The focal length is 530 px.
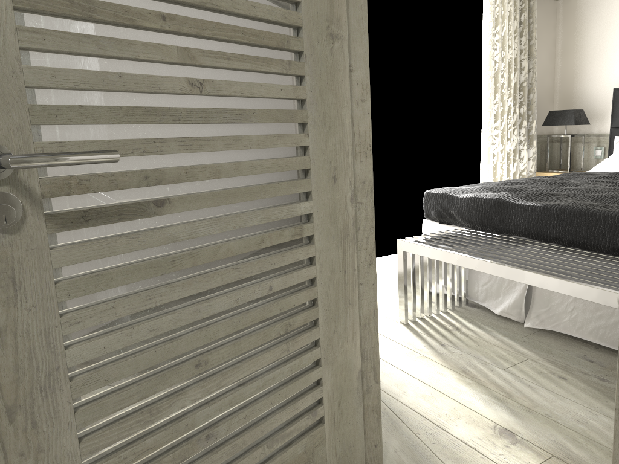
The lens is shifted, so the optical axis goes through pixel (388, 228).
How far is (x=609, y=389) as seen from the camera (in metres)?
2.53

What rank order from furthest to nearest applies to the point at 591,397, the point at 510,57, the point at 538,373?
the point at 510,57
the point at 538,373
the point at 591,397

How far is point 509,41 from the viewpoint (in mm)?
5683

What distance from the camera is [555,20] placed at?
6248mm

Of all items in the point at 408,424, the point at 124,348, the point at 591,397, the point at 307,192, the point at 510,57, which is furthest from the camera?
the point at 510,57

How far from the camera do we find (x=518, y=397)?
249cm

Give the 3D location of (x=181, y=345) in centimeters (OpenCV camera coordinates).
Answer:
(-48, 27, 122)

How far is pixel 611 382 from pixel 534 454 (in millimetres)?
780

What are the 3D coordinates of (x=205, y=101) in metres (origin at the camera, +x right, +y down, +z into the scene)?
(-0.43, -0.30, 1.25)

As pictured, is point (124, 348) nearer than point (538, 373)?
Yes

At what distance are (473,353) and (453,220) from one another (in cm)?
119

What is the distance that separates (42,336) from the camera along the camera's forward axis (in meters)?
0.97

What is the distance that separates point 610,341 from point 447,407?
1.10m

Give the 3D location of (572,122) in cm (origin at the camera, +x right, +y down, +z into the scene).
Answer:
(199, -115, 574)

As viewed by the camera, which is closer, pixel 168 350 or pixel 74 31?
pixel 74 31

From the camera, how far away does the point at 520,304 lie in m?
3.38

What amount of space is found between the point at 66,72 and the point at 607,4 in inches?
236

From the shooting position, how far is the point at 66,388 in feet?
3.33

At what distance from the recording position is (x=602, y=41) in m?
5.83

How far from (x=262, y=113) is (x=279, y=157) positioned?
14 centimetres

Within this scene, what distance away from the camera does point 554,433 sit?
219 centimetres

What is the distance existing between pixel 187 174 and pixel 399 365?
1942 millimetres

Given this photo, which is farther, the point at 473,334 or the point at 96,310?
the point at 473,334
